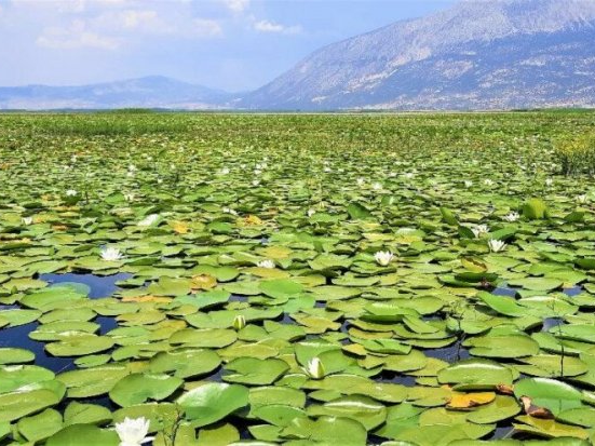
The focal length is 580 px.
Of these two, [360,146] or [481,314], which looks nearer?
[481,314]

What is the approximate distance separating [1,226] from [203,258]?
1980 millimetres

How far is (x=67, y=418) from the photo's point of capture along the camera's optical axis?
1.84 metres

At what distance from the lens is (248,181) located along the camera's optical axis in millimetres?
7346

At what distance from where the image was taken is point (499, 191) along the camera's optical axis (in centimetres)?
646

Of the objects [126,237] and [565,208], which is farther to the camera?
[565,208]

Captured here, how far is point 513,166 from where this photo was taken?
29.5ft

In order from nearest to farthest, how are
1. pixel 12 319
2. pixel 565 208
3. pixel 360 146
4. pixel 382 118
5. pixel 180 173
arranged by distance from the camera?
1. pixel 12 319
2. pixel 565 208
3. pixel 180 173
4. pixel 360 146
5. pixel 382 118

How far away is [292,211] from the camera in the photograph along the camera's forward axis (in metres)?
5.41

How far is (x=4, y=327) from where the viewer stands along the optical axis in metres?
2.71

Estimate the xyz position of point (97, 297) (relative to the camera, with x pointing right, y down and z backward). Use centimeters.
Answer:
(-106, 40, -318)

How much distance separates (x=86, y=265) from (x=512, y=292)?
2531mm

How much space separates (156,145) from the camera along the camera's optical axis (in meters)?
13.6

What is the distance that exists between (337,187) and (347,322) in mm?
4237

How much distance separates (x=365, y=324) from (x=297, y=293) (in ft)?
1.69

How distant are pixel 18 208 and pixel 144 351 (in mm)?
3763

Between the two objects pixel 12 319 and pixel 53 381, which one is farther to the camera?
pixel 12 319

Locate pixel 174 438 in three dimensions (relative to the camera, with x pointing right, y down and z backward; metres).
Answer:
(-0.33, 0.58, -1.59)

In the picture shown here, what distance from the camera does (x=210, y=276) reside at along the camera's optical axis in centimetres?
334

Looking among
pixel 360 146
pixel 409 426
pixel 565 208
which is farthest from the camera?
pixel 360 146

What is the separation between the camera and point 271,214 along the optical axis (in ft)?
17.2

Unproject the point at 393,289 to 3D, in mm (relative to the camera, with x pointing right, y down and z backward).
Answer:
(518, 361, -3113)

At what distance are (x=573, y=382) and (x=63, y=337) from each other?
2061mm
